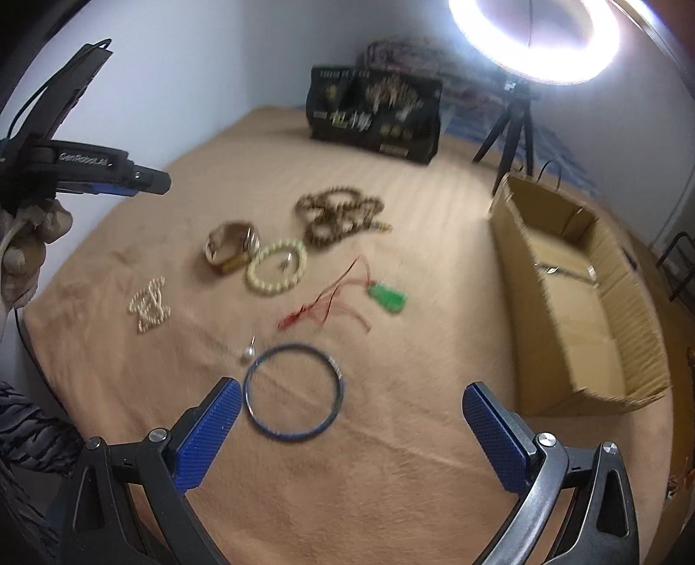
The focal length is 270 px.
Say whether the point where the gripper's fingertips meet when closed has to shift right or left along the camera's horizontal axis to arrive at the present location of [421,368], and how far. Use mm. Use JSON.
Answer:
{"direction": "right", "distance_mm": 52}

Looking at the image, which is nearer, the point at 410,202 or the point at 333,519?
the point at 333,519

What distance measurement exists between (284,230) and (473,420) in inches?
9.76

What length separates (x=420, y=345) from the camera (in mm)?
196

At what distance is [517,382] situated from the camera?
6.86 inches

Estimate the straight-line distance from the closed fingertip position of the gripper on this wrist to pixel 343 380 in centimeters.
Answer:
5.5

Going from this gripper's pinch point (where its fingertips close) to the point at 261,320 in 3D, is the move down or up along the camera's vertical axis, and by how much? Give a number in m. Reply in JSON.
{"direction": "up", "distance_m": 0.021}

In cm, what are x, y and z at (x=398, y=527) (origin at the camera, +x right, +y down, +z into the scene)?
(3.1, 14.2, 12.1)

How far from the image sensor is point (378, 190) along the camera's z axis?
32.2 cm

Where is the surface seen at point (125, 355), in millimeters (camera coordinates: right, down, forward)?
(-210, 51, 182)

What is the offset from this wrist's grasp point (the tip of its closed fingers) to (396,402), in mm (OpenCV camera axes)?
(31, 32, 42)

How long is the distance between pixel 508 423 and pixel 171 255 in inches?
12.93

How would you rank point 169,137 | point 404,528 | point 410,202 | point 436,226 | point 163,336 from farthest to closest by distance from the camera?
point 169,137 > point 410,202 > point 436,226 > point 163,336 > point 404,528

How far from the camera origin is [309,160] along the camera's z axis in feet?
1.236

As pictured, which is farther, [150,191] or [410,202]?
[410,202]

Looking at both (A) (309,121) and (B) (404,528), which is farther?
(A) (309,121)

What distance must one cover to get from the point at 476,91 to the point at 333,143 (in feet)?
2.839

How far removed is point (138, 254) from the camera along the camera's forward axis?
0.257m

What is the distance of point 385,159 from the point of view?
385 mm

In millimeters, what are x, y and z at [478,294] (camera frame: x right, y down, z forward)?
(118, -6, 225)

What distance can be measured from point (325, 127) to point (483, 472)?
52.6 cm

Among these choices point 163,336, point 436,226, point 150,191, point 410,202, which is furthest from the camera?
point 410,202

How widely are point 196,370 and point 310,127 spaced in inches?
18.23

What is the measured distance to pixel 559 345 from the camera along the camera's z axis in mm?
123

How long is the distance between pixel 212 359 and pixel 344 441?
11.8 cm

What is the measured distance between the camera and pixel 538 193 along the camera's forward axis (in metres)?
0.254

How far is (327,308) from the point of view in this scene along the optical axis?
0.214m
